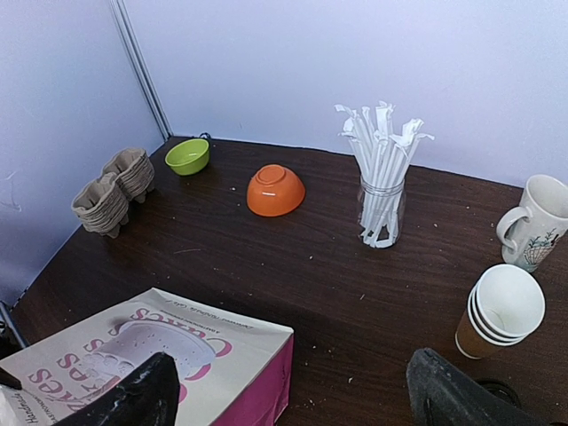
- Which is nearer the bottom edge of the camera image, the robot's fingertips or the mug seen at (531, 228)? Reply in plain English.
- The robot's fingertips are closer to the bottom edge than the mug seen at (531, 228).
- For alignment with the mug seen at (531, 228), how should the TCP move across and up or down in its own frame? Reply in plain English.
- Move the gripper 33.5cm to the right and 6.3cm down.
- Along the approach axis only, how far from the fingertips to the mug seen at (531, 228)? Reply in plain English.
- 22.3cm from the fingertips.
